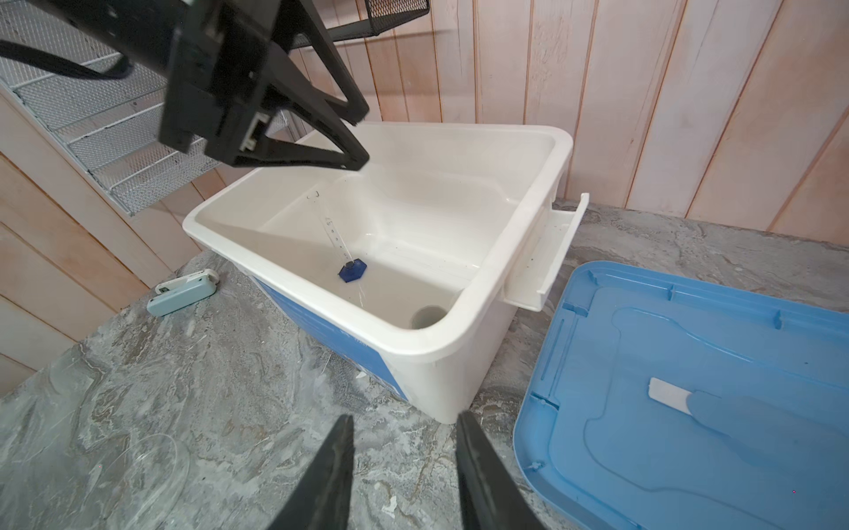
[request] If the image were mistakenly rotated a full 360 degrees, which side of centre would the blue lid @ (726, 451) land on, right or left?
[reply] right
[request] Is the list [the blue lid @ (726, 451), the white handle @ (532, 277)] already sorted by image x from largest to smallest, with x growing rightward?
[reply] yes
